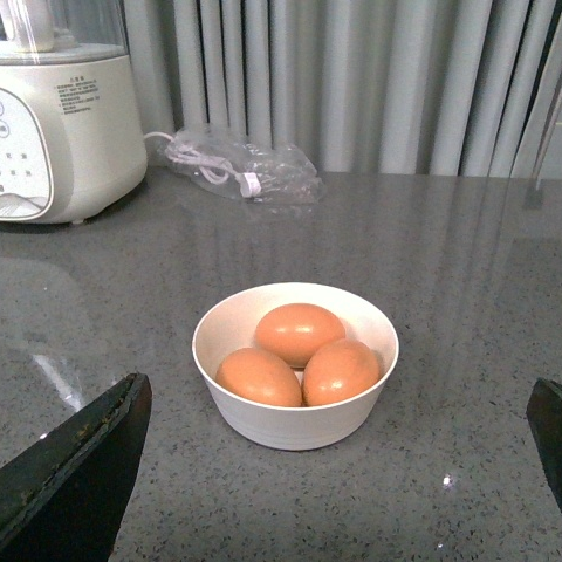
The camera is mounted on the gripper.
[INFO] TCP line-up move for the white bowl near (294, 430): 0 inches to the left; 4 inches down
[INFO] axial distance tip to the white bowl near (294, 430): 4 inches
